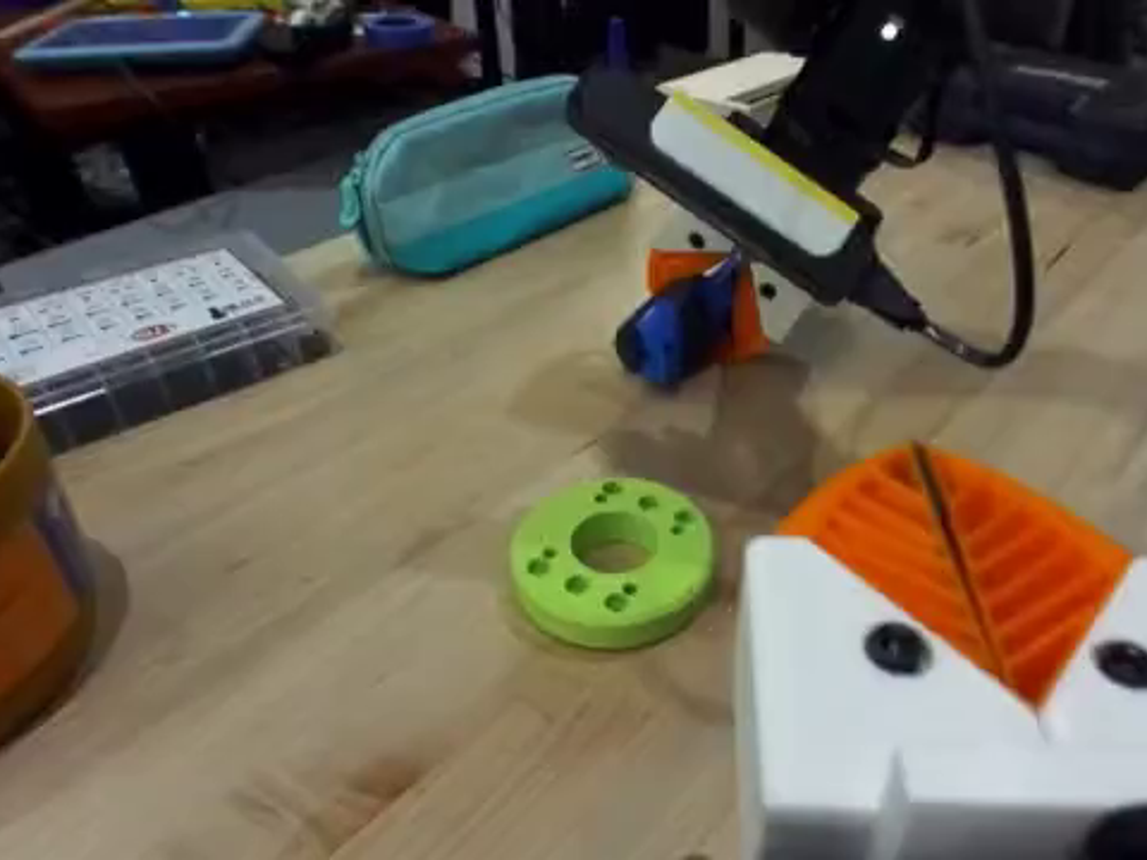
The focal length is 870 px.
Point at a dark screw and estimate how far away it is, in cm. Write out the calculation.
Pixel: (894, 643)
Edges: (866, 649), (928, 649)
Size in the image = 928 - 866 = 62 px
Real size ≈ 1.0 cm
Distance = focal length · real size / size in the image = 870 · 1.0 / 62 = 14.0 cm
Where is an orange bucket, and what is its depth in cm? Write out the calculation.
Pixel: (20, 562)
Edges: (20, 392), (20, 729)
Size in the image = 729 - 392 = 337 px
Real size ≈ 12.2 cm
Distance = focal length · real size / size in the image = 870 · 12.2 / 337 = 31.5 cm
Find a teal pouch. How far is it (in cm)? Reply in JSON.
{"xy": [476, 175], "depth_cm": 61.7}
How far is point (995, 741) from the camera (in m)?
0.127
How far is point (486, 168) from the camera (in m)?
0.623
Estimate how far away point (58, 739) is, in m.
0.318
